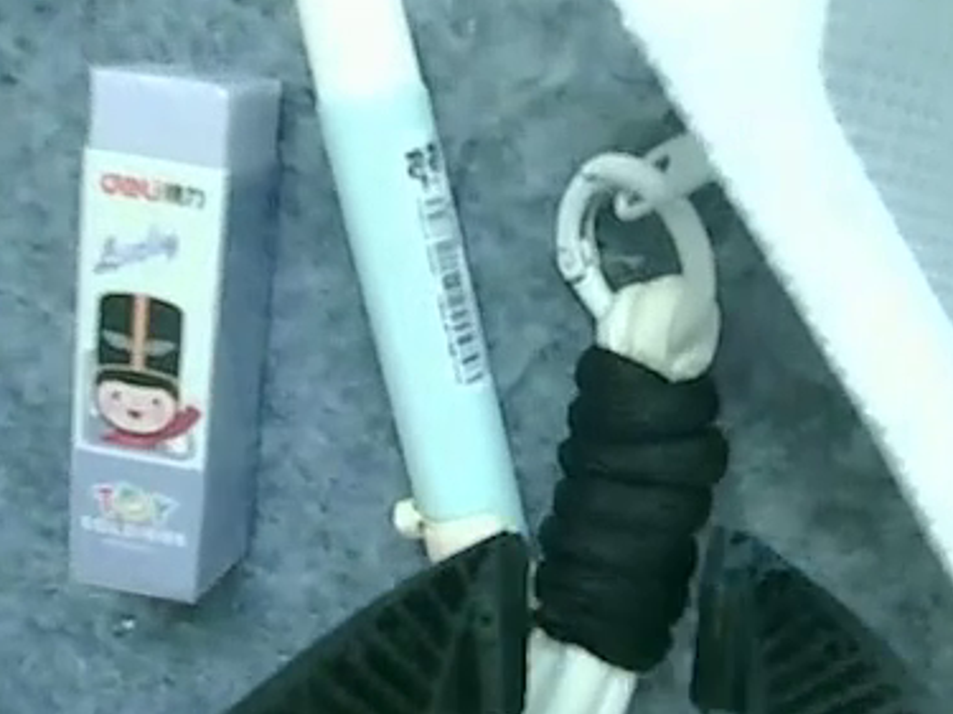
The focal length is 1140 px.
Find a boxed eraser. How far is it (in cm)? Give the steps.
Location: (179, 174)
Edges: (153, 596), (186, 71)
Size in pixels = √((186 − 153)² + (596 − 71)²) = 526 px
Actual size ≈ 5.9 cm
Distance = focal length × actual size ÷ size in pixels = 1140 × 5.9 ÷ 526 = 12.8 cm
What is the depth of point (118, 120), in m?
0.119
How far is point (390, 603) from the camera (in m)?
0.110
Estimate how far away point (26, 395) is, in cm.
14.4
